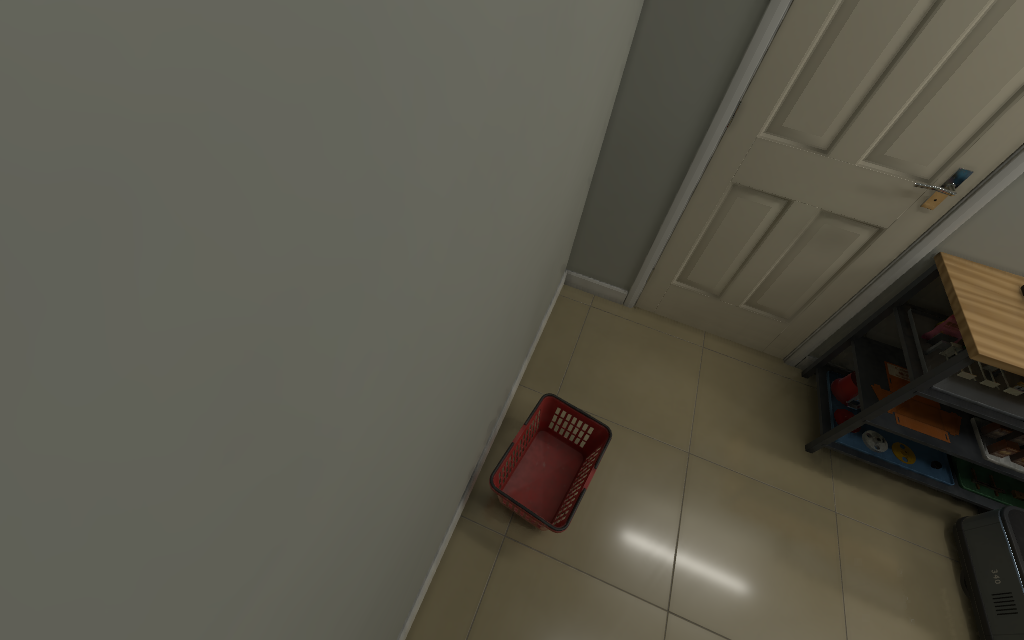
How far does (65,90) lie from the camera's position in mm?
131

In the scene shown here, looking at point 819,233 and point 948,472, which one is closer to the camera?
point 819,233

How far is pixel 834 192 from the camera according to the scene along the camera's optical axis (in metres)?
1.55

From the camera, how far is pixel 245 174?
202 millimetres

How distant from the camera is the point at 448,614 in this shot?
54.95 inches

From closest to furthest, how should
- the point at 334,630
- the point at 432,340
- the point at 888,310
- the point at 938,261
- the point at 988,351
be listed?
the point at 432,340 < the point at 334,630 < the point at 988,351 < the point at 938,261 < the point at 888,310

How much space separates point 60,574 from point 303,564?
277 millimetres

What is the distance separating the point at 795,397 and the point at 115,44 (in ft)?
8.13

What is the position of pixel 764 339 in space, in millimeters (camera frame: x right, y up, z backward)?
(1256, -97, -2142)

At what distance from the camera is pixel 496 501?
1626 mm

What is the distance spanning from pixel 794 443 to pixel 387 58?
2.23 metres

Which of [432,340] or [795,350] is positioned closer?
[432,340]

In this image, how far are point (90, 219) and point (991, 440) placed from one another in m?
2.50

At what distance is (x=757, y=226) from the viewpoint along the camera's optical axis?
5.728 feet

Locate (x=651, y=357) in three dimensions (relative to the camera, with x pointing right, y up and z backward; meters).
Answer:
(0.686, -0.185, -2.118)

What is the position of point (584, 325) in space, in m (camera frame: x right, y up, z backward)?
(0.370, -0.028, -2.197)

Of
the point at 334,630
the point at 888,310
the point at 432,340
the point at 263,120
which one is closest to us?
the point at 263,120

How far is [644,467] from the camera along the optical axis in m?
1.77

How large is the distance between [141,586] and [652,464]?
1793 mm

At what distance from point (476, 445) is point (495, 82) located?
1.16 m

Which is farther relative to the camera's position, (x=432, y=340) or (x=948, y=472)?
(x=948, y=472)

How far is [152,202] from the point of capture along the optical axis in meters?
0.17

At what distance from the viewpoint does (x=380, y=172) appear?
308 millimetres
